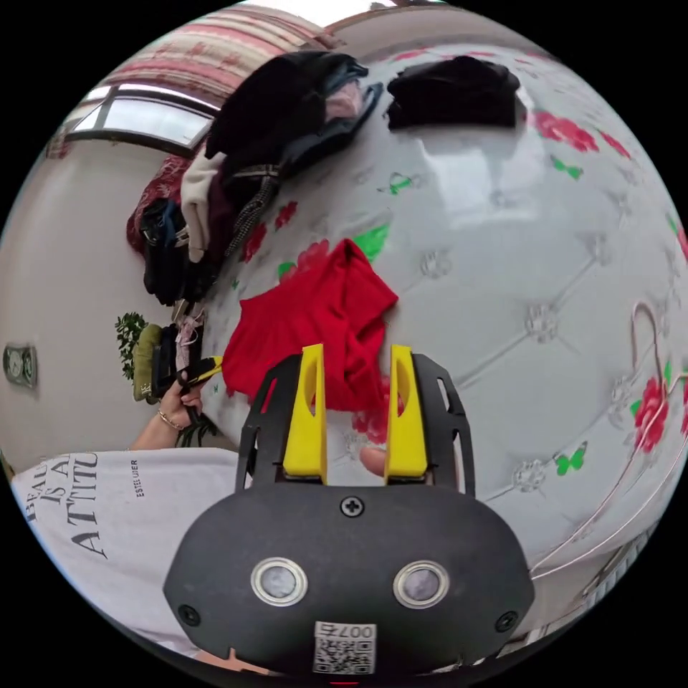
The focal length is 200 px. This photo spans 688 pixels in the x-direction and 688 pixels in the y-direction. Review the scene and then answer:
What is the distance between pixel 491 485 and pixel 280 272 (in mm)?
434

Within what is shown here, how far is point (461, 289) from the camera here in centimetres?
16.1

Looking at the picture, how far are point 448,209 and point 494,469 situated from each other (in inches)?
10.25

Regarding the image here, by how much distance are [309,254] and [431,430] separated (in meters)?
0.315

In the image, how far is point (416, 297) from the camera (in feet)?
0.619

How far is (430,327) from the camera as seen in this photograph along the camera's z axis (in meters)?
0.178

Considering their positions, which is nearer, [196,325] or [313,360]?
[313,360]

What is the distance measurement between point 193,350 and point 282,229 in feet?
1.928

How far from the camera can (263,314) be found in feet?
1.151

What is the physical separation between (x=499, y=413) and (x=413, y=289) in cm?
14.2

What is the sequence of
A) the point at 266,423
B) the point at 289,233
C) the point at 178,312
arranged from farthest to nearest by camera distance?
the point at 178,312 → the point at 289,233 → the point at 266,423

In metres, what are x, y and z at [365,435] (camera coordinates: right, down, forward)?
(0.023, 0.093, 0.207)

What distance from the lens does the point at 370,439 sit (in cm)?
20.3

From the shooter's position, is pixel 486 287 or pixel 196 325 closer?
pixel 486 287

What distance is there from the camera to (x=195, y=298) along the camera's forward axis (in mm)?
733

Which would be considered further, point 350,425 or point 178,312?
point 178,312

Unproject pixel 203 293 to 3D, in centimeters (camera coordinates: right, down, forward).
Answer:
(-60.5, -24.5, 71.6)

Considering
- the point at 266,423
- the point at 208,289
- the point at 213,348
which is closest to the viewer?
the point at 266,423

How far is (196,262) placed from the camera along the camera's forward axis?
54.3cm

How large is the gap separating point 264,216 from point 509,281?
0.579m

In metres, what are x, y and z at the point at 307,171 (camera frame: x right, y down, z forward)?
(-0.089, -0.431, 0.364)

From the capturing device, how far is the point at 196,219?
0.388m

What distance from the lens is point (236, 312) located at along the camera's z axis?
472 mm
